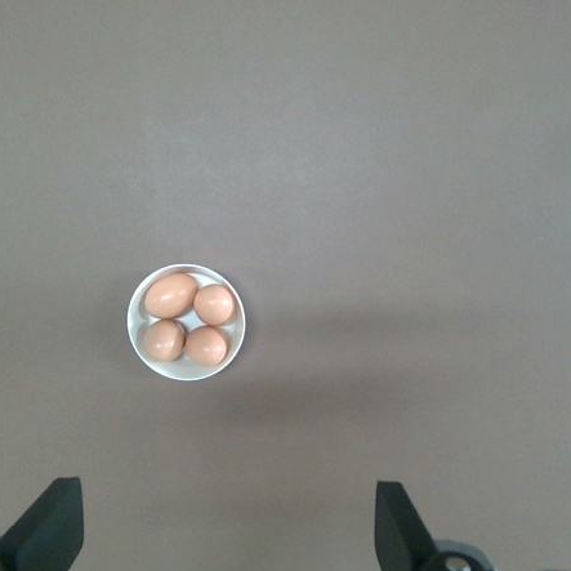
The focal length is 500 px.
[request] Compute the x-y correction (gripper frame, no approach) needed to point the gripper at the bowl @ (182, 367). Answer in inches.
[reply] 2.9 in left and 1.6 in down.
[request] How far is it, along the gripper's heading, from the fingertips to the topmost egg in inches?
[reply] 13.7 in.
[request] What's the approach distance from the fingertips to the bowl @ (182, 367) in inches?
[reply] 13.8 in.
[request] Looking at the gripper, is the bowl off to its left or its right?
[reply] Left.
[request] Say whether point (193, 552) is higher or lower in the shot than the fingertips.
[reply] Lower.
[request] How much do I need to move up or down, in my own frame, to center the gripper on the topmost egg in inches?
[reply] 1.2 in up.
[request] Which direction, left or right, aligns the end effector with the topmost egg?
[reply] Left.
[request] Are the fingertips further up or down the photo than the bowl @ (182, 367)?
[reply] Down.
